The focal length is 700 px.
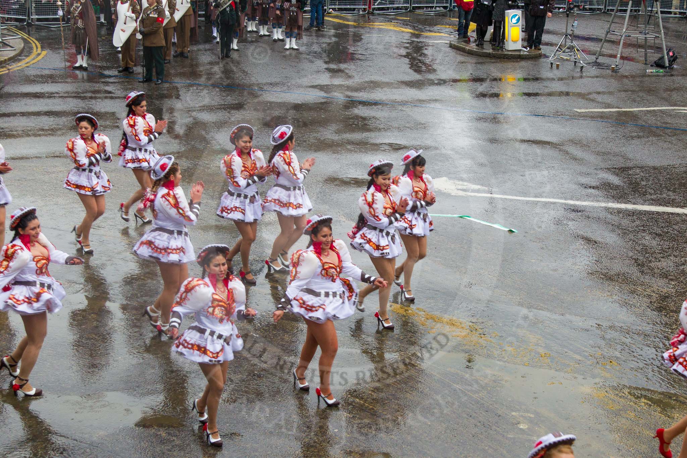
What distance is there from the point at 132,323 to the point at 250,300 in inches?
56.1

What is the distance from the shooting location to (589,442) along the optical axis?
6238 millimetres

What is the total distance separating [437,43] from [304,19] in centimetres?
579

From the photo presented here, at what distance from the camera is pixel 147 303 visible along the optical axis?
8180mm

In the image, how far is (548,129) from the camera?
626 inches

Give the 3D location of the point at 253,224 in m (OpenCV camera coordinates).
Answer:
(-1.12, -0.05, 8.77)

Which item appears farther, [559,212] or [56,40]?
[56,40]

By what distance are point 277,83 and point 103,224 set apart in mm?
9343

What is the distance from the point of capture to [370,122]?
15734mm

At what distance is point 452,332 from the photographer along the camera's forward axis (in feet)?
26.1

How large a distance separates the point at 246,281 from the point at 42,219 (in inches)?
134

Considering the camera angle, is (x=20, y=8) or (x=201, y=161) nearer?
(x=201, y=161)

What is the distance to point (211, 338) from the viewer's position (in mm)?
5711

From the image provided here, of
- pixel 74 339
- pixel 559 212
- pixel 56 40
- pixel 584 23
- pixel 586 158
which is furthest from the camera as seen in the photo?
pixel 584 23

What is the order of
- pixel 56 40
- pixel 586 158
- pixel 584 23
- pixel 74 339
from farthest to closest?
1. pixel 584 23
2. pixel 56 40
3. pixel 586 158
4. pixel 74 339

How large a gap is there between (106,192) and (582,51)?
61.0 feet

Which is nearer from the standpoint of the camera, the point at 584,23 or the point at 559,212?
the point at 559,212

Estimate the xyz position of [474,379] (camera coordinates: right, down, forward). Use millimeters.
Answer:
(1323, 1521, 7066)

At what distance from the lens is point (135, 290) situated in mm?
8445

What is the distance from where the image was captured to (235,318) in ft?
19.8

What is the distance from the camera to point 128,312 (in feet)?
26.1

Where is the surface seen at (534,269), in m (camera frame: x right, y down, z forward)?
(2.62, 0.56, 9.59)

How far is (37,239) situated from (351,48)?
60.4 feet
